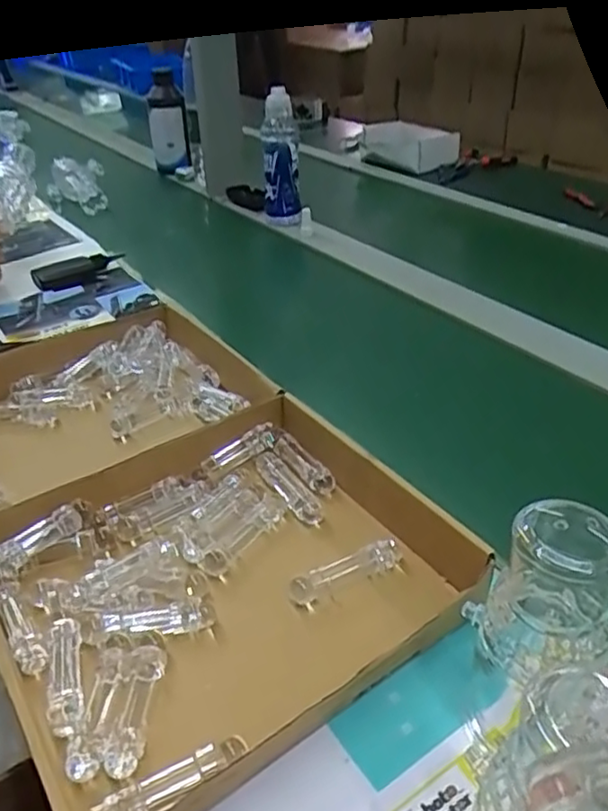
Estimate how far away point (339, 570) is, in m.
0.498
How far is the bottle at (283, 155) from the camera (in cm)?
119.6
